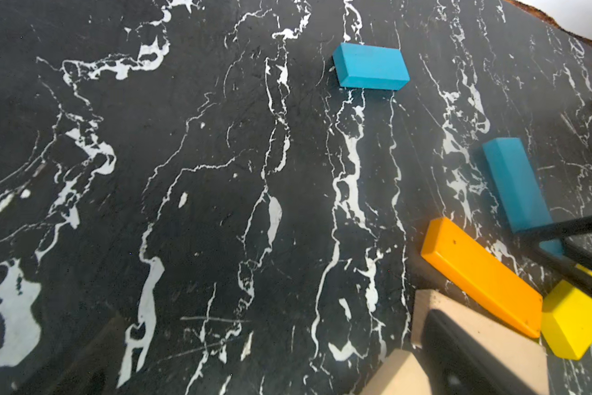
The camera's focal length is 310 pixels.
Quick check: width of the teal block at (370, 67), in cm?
3.2 cm, roughly.
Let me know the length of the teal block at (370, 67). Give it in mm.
60 mm, roughly.
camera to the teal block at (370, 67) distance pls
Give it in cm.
23.8 cm from the camera.
